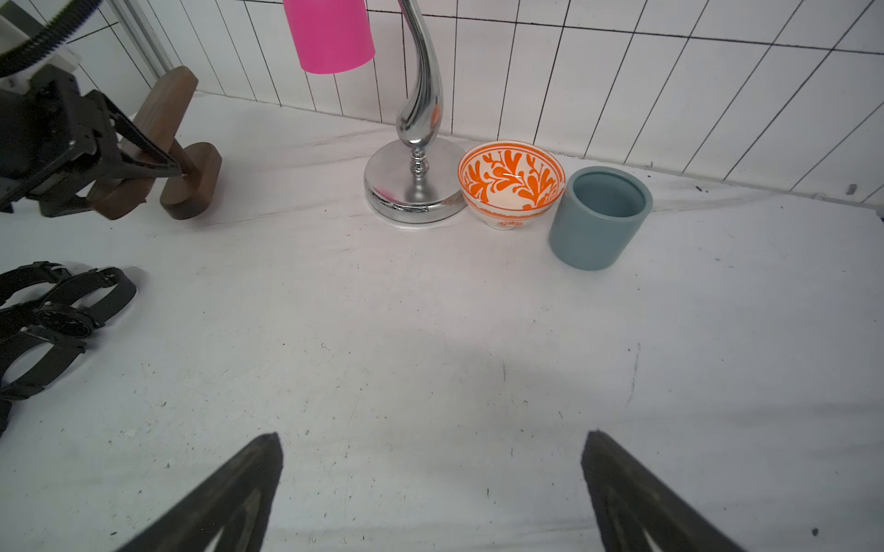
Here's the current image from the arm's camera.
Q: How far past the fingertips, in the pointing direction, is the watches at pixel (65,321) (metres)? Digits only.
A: 0.170
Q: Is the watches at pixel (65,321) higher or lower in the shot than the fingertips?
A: higher
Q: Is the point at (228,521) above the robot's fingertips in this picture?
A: no
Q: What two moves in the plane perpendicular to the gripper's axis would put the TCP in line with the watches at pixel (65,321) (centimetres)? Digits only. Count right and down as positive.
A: [-33.5, 7.3]
